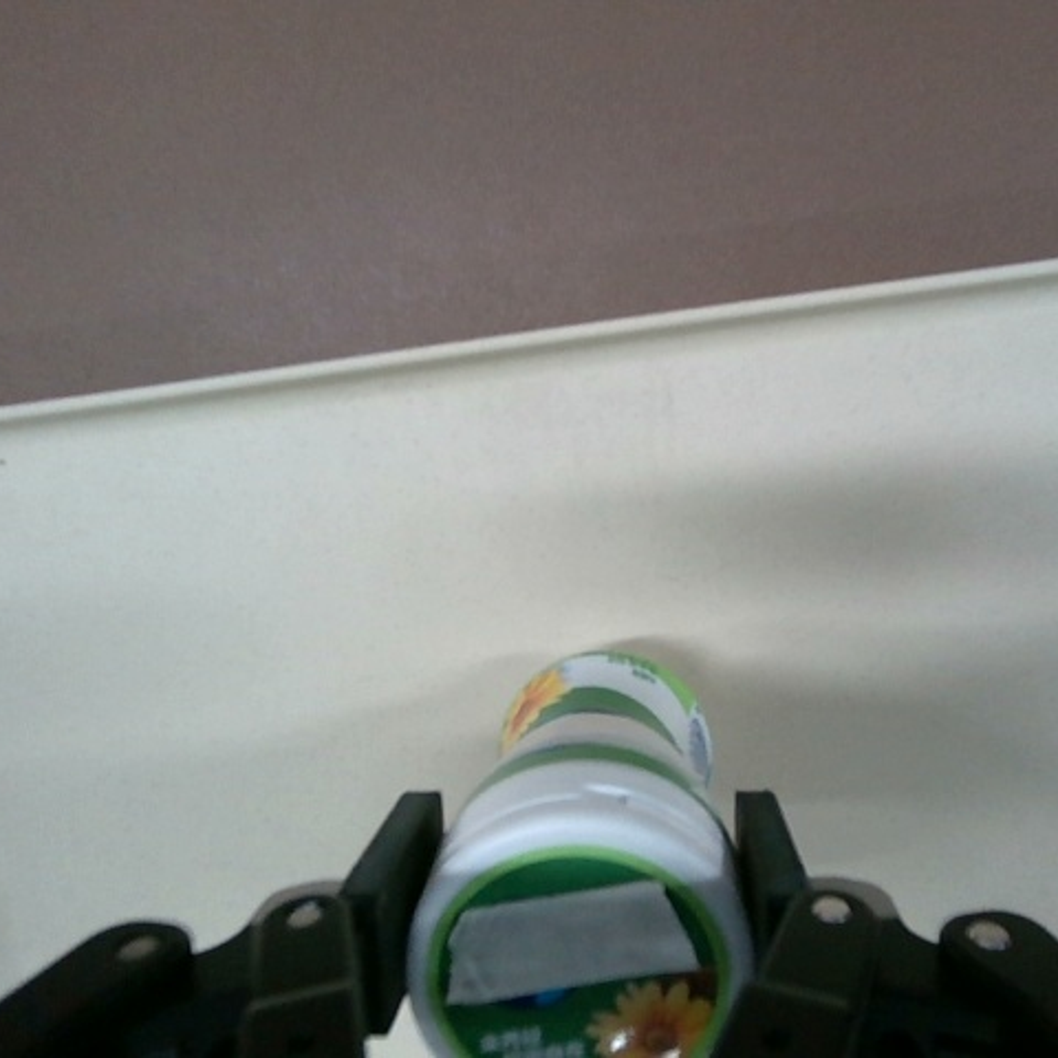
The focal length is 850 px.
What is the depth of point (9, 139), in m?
0.217
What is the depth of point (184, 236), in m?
0.220
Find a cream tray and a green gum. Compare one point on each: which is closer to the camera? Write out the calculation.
Cream tray: pixel (966, 552), depth ≈ 22.5 cm
Green gum: pixel (585, 882), depth ≈ 12.2 cm
Comparison: 12.2 < 22.5
Closer to the camera: green gum
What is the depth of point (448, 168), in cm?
21.6
